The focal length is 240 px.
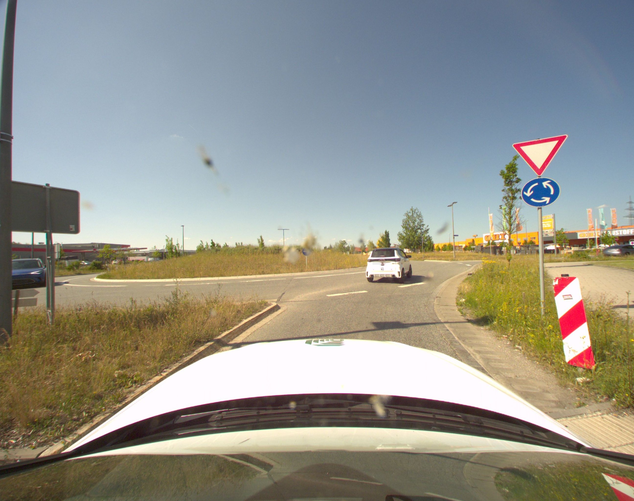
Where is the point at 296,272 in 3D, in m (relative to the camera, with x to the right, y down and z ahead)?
(-1.53, 1.42, 14.57)

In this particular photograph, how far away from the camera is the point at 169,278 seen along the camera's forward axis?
13.8 meters

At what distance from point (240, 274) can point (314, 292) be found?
24.7 ft

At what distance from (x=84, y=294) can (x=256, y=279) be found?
685 centimetres

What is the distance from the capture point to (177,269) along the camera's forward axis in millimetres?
15896

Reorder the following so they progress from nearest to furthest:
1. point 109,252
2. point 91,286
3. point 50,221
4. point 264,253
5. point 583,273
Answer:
point 50,221
point 583,273
point 91,286
point 264,253
point 109,252

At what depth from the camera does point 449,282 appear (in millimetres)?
9432

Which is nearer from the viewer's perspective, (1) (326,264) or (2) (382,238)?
(1) (326,264)

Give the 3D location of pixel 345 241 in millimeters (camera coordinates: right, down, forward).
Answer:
(7754, -2545, 78479)

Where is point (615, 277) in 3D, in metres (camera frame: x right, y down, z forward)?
(11.07, 1.06, 8.92)

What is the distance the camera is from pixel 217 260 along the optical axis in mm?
17834

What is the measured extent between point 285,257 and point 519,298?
53.6 ft

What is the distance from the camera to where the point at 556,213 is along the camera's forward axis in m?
40.3

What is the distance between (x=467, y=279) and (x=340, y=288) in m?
5.27

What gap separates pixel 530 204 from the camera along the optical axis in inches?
191

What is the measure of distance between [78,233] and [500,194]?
9.01 meters

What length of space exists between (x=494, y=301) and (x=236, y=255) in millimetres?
17635

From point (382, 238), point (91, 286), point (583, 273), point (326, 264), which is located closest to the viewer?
point (583, 273)

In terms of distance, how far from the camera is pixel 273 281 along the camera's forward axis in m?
11.4

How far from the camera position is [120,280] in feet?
45.9

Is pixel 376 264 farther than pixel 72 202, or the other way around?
pixel 376 264

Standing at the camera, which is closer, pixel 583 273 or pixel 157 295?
pixel 157 295

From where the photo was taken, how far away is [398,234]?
54602 mm
